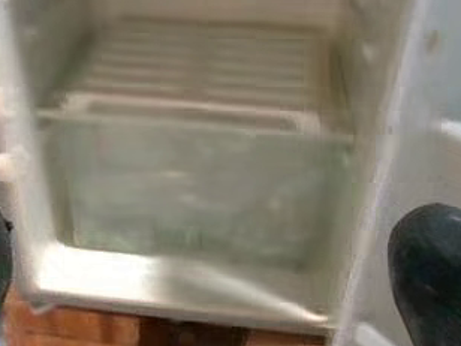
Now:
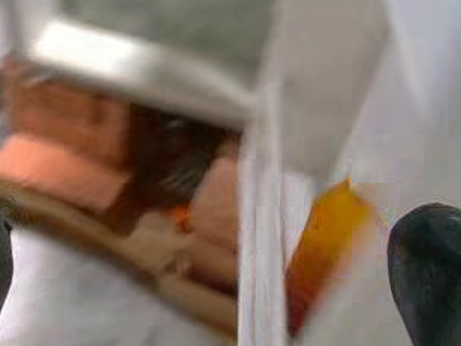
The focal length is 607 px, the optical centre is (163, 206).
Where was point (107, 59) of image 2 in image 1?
[114, 279]
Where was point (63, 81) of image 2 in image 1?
[70, 305]
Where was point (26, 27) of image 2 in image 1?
[31, 263]
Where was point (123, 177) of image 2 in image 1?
out of view
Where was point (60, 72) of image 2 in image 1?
[70, 300]
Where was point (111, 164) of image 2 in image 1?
out of view
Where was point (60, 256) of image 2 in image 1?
out of view
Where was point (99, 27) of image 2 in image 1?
[100, 247]
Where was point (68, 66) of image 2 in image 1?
[77, 293]
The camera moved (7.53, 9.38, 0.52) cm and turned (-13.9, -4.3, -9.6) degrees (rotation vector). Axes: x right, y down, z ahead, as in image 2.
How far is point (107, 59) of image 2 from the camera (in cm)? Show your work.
In image 1: (114, 279)
Lens distortion: small
Corrected for the turn = (114, 279) rotated by (13.9, 4.3, 9.6) degrees = (161, 126)
Disparity in y = 126 - 59 = 67 px
Pixels from centre = 126 - 206 = -80 px
Depth = (focal length * move down - pixels from centre * move ahead) / disparity = (607 * 9.38 - (-80) * 0.52) / 67 = (5693.66 - (-41.6)) / 67 = 5735.26 / 67 = 85.6 cm
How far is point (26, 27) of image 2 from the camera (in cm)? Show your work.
In image 1: (31, 263)
Lens distortion: small
Corrected for the turn = (31, 263) rotated by (13.9, 4.3, 9.6) degrees = (82, 97)
Disparity in y = 97 - 27 = 70 px
Pixels from centre = 97 - 206 = -109 px
Depth = (focal length * move down - pixels from centre * move ahead) / disparity = (607 * 9.38 - (-109) * 0.52) / 70 = (5693.66 - (-56.68)) / 70 = 5750.34 / 70 = 82.1 cm
